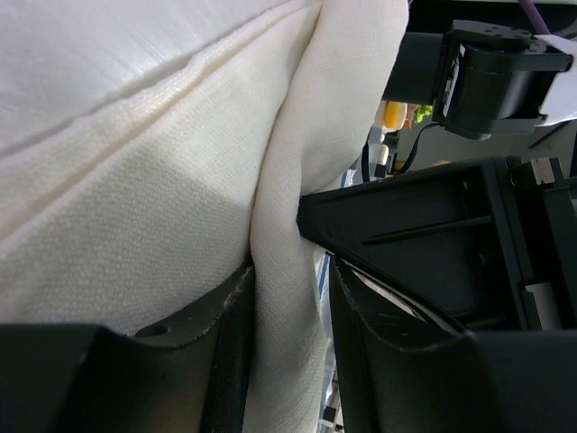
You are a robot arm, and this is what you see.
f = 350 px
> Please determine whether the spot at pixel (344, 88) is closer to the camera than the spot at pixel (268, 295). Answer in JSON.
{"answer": false}
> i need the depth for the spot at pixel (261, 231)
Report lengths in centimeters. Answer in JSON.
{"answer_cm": 13.2}
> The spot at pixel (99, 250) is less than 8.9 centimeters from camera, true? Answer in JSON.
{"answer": true}
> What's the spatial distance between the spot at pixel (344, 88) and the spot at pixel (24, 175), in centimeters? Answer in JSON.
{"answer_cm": 13.0}
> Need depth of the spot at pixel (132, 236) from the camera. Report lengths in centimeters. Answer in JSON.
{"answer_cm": 7.6}
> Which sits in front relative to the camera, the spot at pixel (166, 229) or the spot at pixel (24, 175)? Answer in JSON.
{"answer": "spot at pixel (24, 175)"}
